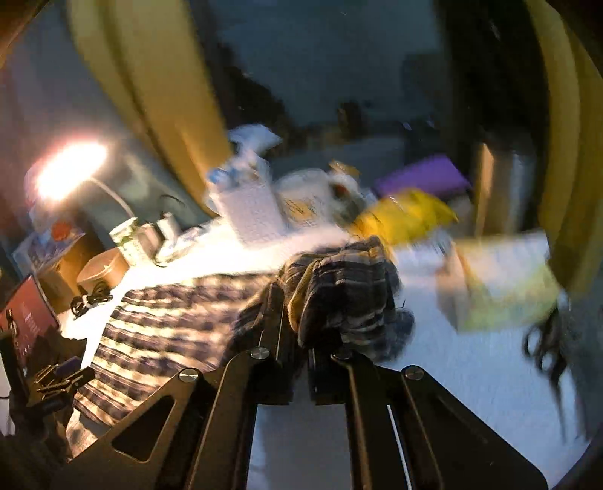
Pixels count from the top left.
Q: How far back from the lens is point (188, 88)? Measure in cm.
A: 28.8
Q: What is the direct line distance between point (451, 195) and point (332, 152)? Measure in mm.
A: 327
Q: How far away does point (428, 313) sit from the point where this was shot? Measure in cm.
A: 22.0
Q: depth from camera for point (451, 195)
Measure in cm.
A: 34.4
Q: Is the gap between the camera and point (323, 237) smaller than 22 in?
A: yes
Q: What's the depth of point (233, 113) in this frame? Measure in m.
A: 0.412
